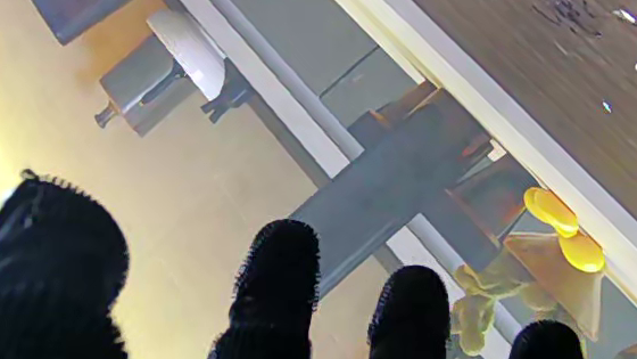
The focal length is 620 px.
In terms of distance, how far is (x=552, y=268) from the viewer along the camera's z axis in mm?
532

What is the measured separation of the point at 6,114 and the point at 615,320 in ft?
2.343

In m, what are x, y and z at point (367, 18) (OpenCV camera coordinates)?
(0.053, -0.168, 0.645)

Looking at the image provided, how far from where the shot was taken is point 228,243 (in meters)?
0.651

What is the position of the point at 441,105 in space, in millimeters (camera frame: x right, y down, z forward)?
(121, -72, 595)

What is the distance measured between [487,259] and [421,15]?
0.811 ft

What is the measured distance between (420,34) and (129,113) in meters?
0.342

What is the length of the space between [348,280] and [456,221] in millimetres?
117

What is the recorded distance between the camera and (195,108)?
0.693 metres

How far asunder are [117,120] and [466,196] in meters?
0.406

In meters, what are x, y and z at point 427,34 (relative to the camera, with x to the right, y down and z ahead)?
(0.108, -0.142, 0.601)

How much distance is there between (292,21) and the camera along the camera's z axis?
672 millimetres

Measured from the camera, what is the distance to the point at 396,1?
2.035ft

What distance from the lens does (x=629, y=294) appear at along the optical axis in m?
0.509

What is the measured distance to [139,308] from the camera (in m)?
0.676

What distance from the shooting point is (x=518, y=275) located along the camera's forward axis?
1.768 ft

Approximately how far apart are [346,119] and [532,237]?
216 millimetres

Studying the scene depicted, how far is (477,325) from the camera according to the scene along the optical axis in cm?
54.7
